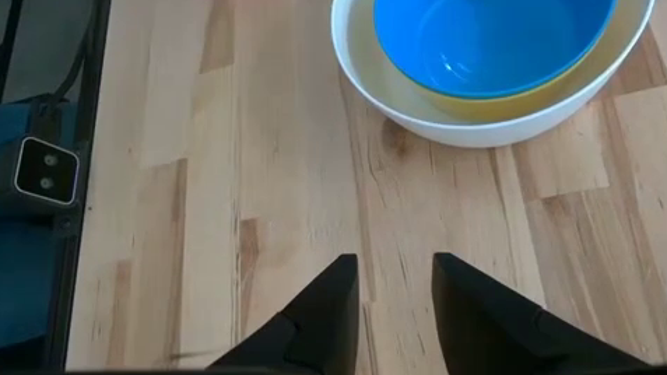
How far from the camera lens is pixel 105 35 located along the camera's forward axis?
42.6cm

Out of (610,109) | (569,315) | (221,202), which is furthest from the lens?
(221,202)

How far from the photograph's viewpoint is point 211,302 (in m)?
0.295

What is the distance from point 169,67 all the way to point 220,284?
19.1cm

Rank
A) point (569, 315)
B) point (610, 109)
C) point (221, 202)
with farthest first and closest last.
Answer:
point (221, 202) → point (610, 109) → point (569, 315)

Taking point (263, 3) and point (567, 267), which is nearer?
point (567, 267)

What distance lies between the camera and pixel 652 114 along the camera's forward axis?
0.232 meters

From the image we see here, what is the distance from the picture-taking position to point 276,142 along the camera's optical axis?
0.317 meters

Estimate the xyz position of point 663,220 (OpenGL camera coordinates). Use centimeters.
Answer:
(16.4, -1.6, -21.4)

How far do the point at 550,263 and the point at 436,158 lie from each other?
0.086 metres

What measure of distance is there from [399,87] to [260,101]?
0.131 metres

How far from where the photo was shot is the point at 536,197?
0.788 ft

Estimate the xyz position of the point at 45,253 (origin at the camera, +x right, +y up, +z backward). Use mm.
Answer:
(-233, -54, -378)

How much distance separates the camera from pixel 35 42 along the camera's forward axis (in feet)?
6.837

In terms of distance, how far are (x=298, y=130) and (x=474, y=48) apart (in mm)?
125

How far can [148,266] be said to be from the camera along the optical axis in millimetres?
323

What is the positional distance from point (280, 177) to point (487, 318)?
244 mm

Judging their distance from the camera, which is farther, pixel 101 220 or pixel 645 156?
pixel 101 220

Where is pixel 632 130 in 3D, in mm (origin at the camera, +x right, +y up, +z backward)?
(160, 30, -232)

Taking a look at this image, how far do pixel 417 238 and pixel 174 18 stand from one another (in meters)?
0.291

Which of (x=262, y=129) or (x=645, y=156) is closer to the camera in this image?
(x=645, y=156)

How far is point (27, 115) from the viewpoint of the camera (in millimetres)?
365

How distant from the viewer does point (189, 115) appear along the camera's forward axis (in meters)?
0.355
